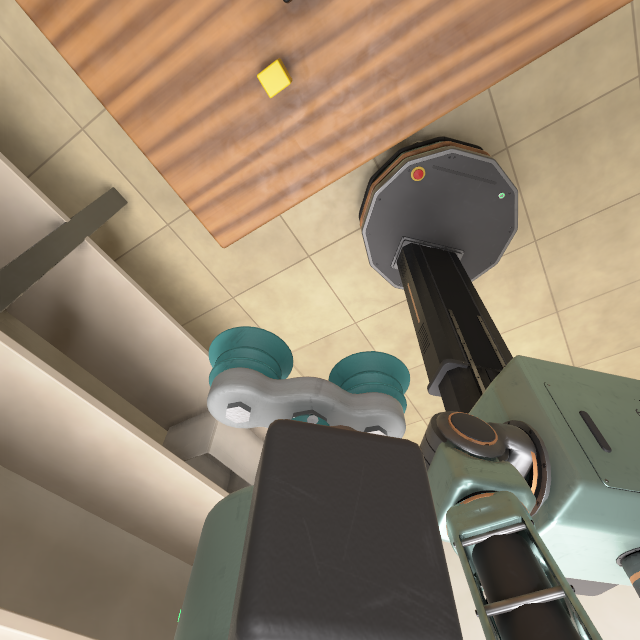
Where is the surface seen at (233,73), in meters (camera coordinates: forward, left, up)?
(0.669, 0.150, 0.428)

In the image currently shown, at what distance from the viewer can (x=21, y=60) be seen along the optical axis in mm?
1341

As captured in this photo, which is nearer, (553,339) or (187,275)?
(187,275)

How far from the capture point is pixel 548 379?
2.010 feet

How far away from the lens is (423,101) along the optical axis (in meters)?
0.688

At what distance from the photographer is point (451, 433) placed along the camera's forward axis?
19.28 inches

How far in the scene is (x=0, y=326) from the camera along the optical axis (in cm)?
164.2

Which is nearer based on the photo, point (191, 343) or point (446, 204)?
point (446, 204)

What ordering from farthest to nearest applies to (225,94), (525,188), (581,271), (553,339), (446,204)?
(553,339)
(581,271)
(525,188)
(446,204)
(225,94)

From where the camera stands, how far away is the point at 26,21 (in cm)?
127.5

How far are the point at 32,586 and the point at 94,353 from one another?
2.824 feet

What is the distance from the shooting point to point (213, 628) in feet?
0.229

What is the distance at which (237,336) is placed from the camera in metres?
0.141

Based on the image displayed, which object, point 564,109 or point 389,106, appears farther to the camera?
point 564,109

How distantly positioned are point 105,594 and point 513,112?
8.038ft

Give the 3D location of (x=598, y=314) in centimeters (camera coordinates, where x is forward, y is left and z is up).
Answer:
(193.1, -139.5, 2.8)

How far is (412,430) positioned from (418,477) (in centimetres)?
261.9

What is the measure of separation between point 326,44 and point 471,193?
2.808 ft

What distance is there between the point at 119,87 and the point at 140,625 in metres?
1.995

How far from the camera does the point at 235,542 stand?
0.081 m

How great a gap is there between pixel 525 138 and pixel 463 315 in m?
0.842

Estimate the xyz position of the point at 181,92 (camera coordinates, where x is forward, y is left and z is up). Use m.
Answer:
(0.688, 0.247, 0.406)

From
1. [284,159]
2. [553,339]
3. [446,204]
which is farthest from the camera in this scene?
[553,339]
